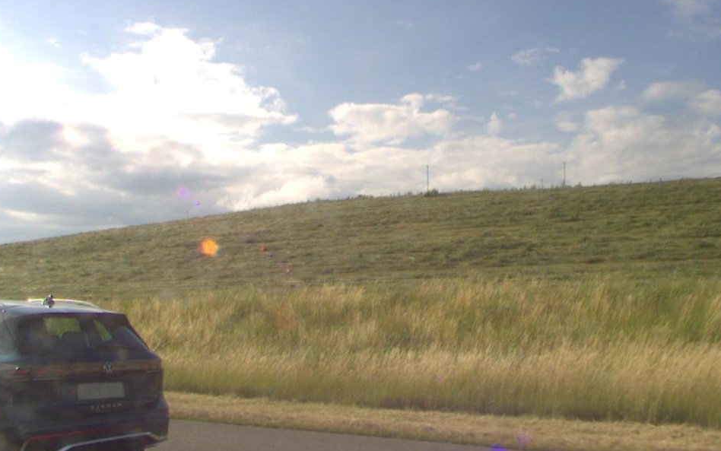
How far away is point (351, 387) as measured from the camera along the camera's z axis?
13847mm

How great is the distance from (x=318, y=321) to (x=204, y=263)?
29907 millimetres

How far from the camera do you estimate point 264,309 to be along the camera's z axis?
97.4 feet

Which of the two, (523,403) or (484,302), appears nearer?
(523,403)

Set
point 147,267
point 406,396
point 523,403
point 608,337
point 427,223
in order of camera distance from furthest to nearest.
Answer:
point 427,223 > point 147,267 > point 608,337 > point 406,396 > point 523,403

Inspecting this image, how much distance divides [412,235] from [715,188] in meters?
26.9

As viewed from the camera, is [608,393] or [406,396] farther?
[406,396]

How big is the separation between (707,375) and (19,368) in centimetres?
1052

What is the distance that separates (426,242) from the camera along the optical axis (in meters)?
51.3

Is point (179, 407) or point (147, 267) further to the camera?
point (147, 267)

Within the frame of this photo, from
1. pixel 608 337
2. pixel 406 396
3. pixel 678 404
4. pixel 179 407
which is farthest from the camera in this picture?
pixel 608 337

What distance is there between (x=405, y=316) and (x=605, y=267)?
14494 mm

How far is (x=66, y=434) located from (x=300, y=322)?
21.7 meters

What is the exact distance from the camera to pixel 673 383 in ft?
38.0

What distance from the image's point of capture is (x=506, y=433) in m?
9.39

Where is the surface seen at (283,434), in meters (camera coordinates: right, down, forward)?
(-1.03, 2.68, 9.74)

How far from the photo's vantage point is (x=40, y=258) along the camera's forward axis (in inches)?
2905

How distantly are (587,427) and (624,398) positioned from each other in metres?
1.19

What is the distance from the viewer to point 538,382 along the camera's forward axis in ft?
41.2

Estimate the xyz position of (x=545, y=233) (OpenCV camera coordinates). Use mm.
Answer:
(11761, 503, 48058)

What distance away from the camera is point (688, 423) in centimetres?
1063

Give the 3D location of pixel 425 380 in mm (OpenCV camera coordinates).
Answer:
(1164, 2692, 13316)

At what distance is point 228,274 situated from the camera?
45574mm
